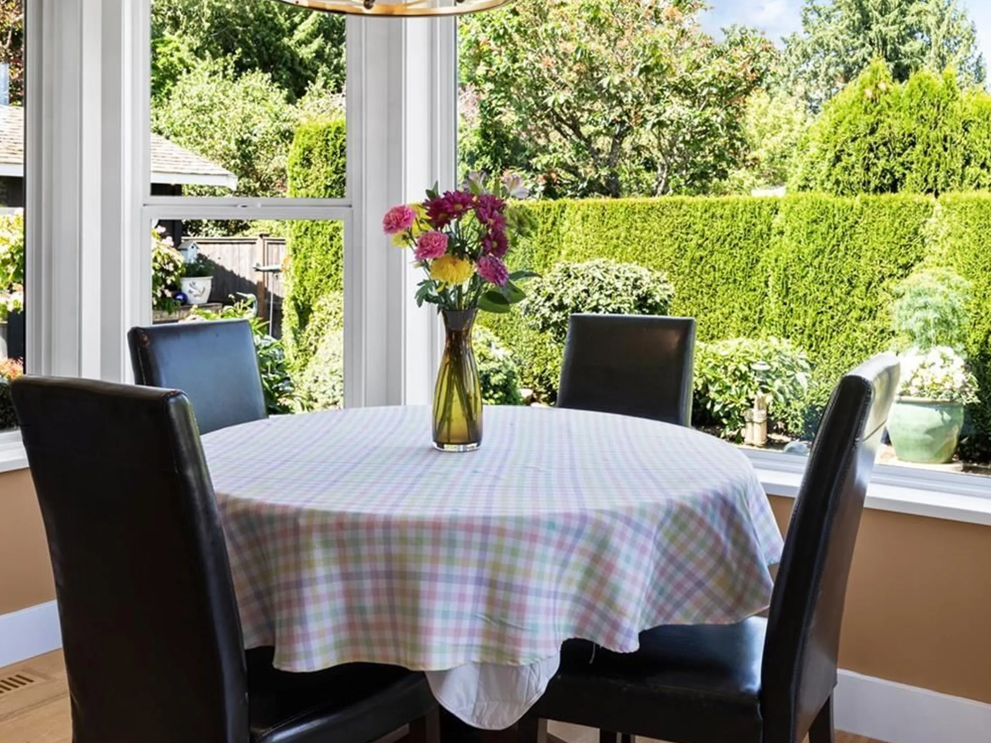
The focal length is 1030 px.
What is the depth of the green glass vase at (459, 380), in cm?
222.9
